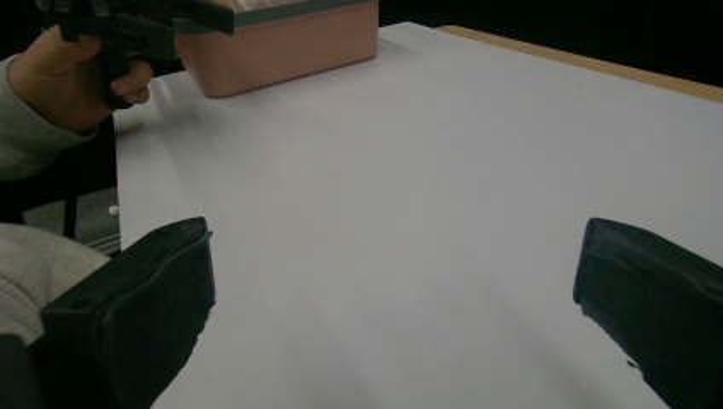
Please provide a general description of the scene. The scene shows a white tabletop with a pink container near its far edge. Two dark gripper jaws extend into view from the lower left and lower right. At the upper left, a person's hand in a light-coloured sleeve holds a dark device.
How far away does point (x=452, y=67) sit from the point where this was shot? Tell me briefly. Roughly 47.2 cm.
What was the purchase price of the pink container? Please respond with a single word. Unknown
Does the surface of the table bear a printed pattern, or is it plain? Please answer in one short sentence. The surface of the table is plain, with no printed pattern.
